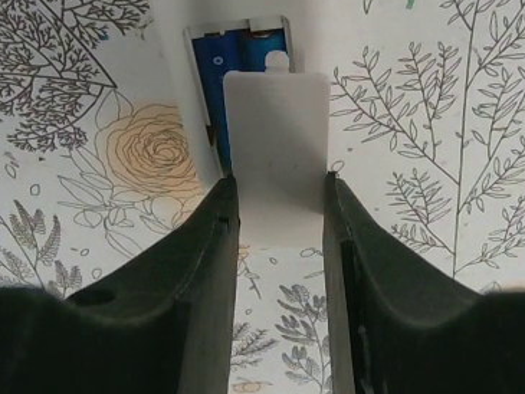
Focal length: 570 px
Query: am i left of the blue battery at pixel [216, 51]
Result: no
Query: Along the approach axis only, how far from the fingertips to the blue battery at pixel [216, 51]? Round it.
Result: Estimated 1 cm.
